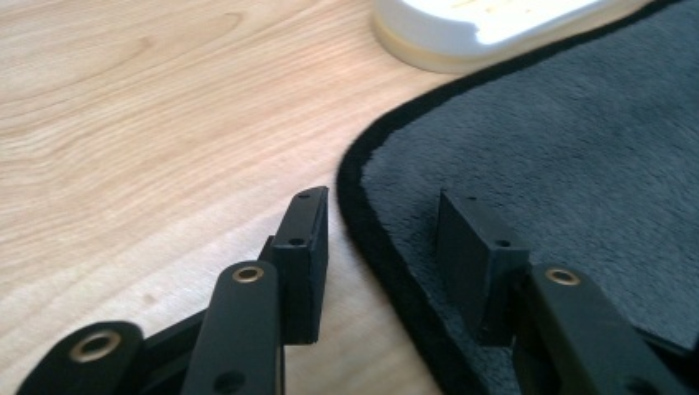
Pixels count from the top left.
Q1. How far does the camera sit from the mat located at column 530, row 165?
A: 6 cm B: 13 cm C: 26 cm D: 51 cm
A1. B

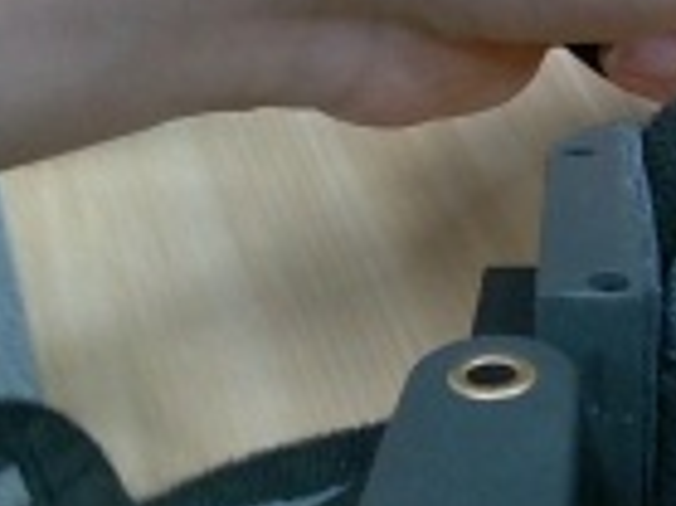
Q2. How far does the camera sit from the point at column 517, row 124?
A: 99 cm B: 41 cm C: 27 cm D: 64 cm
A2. C

